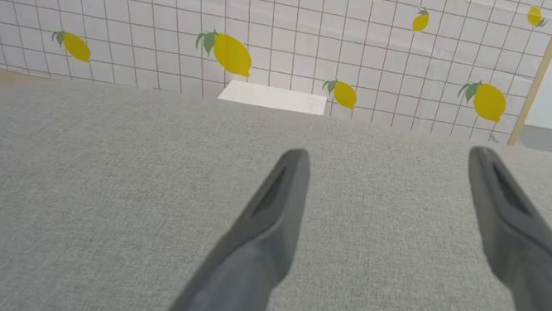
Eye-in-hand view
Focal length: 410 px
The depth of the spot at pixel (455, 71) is 0.82 meters.
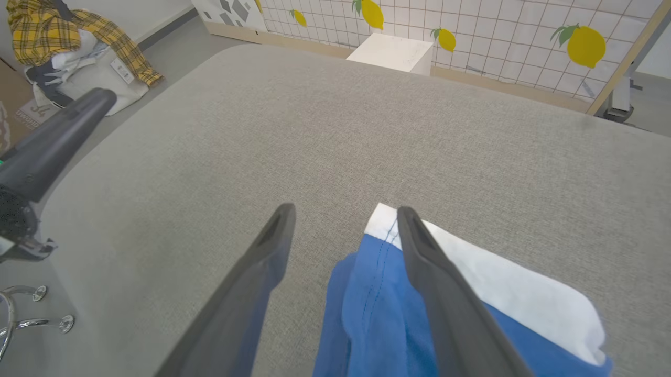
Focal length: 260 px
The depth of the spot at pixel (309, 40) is 1.07 meters.
